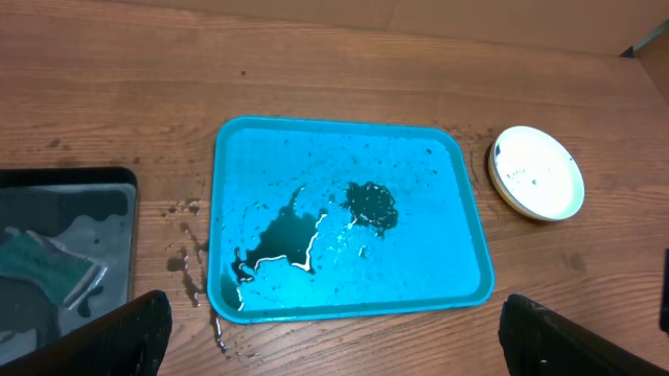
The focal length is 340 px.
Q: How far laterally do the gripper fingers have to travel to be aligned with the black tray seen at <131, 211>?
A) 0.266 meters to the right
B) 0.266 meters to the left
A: B) 0.266 meters to the left
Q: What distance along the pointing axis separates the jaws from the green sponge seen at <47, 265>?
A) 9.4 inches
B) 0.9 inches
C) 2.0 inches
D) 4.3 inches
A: A) 9.4 inches
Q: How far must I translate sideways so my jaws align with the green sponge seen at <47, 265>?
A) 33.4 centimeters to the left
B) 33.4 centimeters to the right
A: A) 33.4 centimeters to the left
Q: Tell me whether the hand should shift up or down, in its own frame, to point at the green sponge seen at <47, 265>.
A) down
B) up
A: A) down
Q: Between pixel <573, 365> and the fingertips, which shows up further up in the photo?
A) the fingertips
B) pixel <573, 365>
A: A) the fingertips
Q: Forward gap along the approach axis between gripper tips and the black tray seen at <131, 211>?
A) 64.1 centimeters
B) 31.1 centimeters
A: B) 31.1 centimeters
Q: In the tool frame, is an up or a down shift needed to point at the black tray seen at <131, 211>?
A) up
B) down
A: B) down
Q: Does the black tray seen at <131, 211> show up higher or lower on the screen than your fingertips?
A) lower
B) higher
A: B) higher
